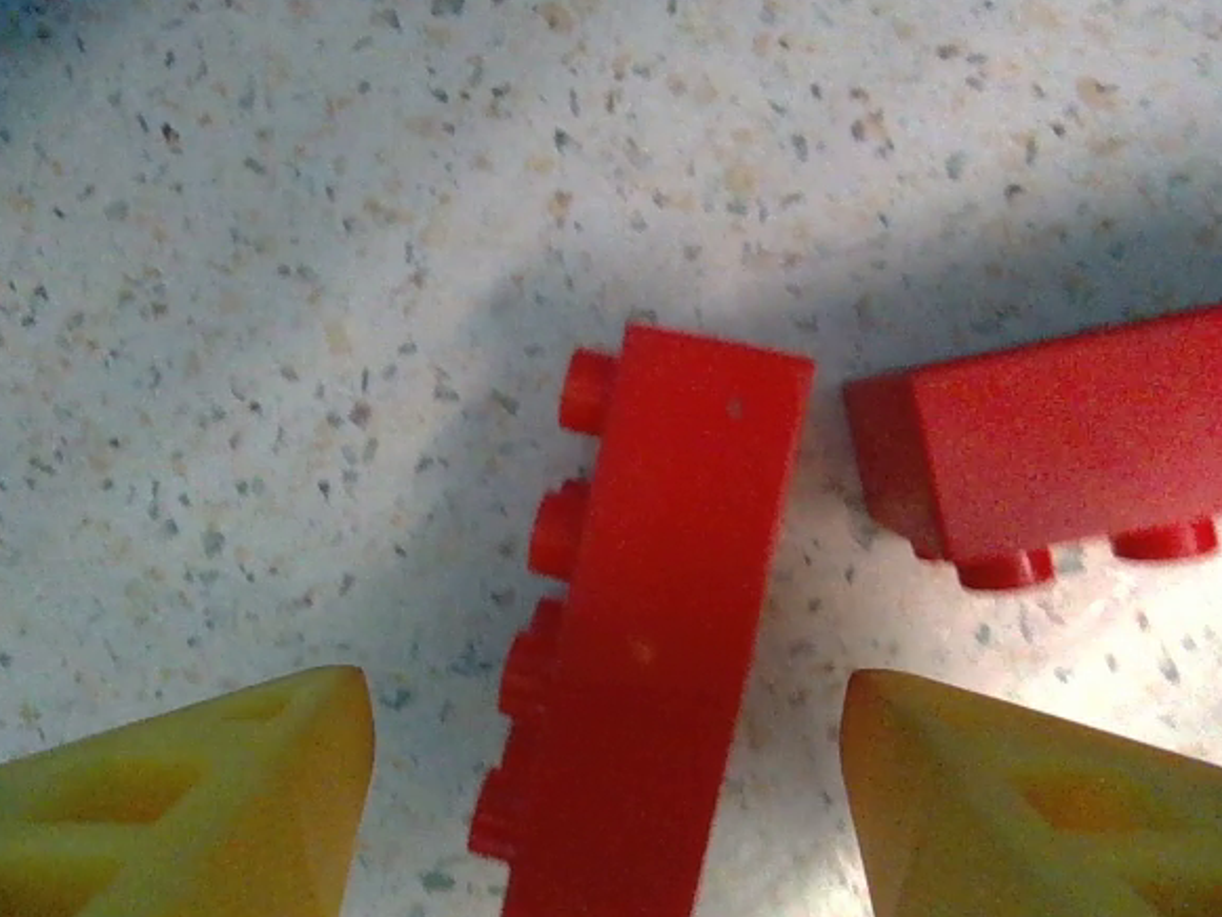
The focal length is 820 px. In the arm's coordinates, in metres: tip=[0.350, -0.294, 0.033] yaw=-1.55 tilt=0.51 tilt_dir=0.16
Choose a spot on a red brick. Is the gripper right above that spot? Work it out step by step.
Red brick: pixel (655, 625)
Where the gripper would land: (602, 713)
Offset right in the image: about 0.006 m
Offset up in the image: about 0.013 m
Image right, in the arm's axes = (cos(yaw), sin(yaw)) = (cos(-1.55), sin(-1.55)) = (0.021, -1.000)
Image up, in the arm's axes = (-sin(yaw), cos(yaw)) = (1.000, 0.021)
Move = offset right * image right + offset up * image up = 0.006 * (0.021, -1.000) + 0.013 * (1.000, 0.021) = (0.013, -0.006) m
Target = tip + move = (0.350, -0.294) + (0.013, -0.006) = (0.363, -0.300) m
Distance to move = sqrt(0.013^2 + (-0.006)^2) = 0.014 m
Lined up (within 0.02 m)? 0.014 < 0.02, so yes
